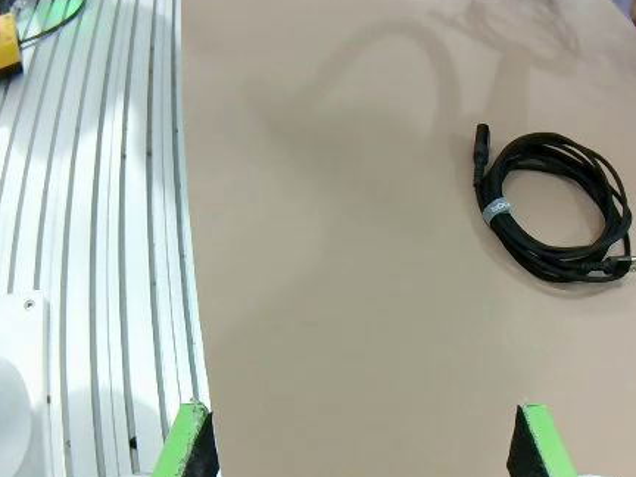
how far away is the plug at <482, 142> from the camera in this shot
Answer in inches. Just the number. 16.0
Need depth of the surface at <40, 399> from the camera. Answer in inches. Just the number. 16.1
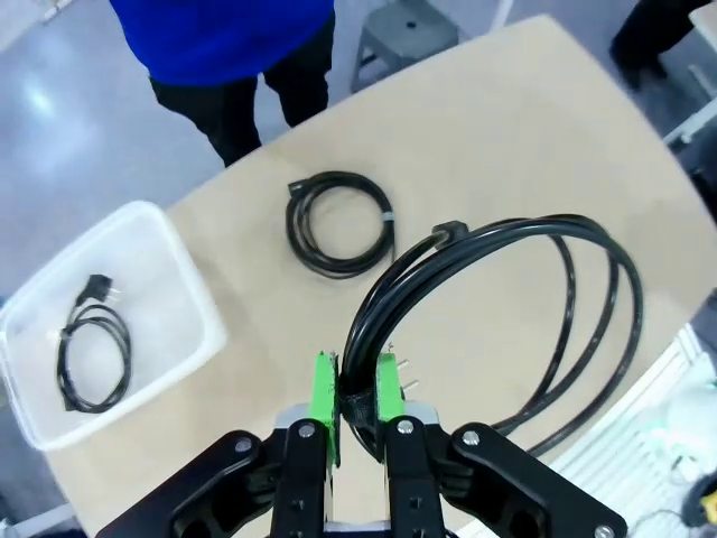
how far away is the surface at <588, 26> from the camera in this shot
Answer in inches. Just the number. 65.9
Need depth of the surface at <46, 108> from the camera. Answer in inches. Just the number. 64.8
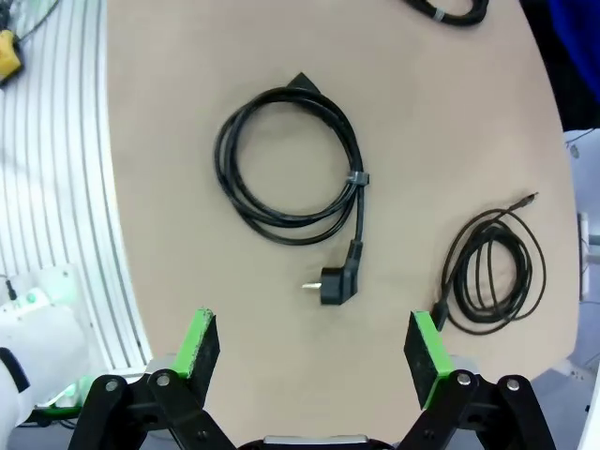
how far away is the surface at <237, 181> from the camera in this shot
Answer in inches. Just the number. 12.7
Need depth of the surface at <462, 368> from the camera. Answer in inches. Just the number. 3.8
